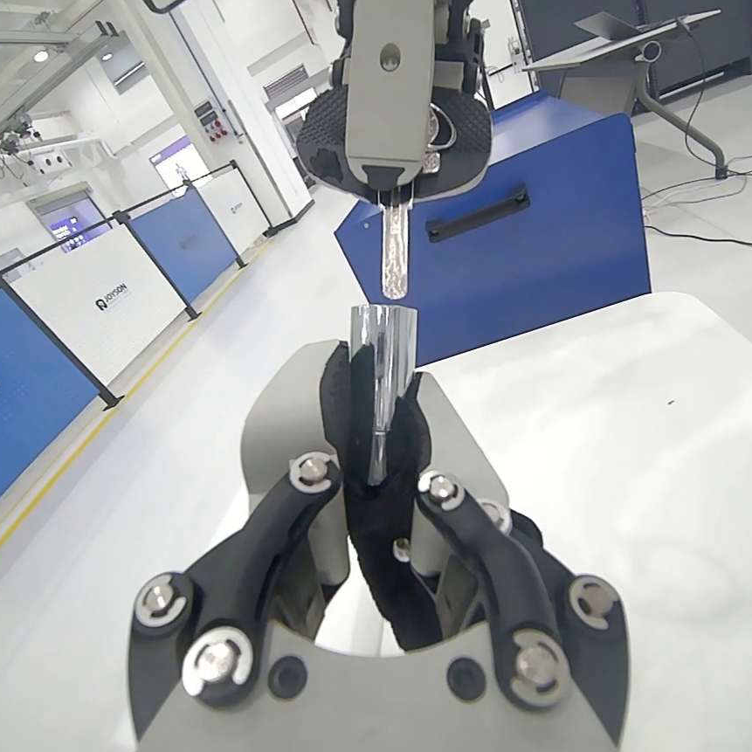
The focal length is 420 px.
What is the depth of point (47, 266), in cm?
300.5
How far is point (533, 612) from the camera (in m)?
0.065
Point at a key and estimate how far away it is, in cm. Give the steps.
Pixel: (394, 252)
Opposite edges: (394, 300), (395, 206)
Size in the image = √((395 - 394)² + (300 - 206)²) = 94 px
True size ≈ 2.8 cm
Distance = focal length × true size / size in the image = 420 × 2.8 / 94 = 12.5 cm
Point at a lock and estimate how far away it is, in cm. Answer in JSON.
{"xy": [384, 371], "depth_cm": 11.2}
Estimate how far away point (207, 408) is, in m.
2.421
